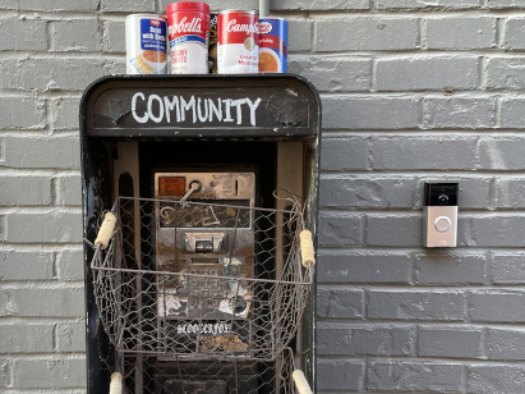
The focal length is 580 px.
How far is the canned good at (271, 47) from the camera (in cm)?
140.2
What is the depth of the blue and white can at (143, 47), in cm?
135.4
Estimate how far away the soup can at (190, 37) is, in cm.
134.4
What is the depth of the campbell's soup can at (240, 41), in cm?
133.1
